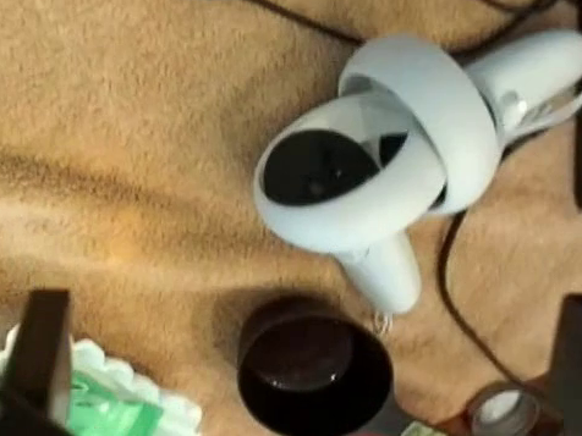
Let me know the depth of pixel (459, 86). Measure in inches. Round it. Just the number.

17

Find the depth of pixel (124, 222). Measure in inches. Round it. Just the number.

18

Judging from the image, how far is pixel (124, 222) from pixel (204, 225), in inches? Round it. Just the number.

2

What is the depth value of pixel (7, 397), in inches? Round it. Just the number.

4

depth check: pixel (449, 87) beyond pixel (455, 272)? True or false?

false

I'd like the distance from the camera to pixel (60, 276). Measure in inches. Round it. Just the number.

19

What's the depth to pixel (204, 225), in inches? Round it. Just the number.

19

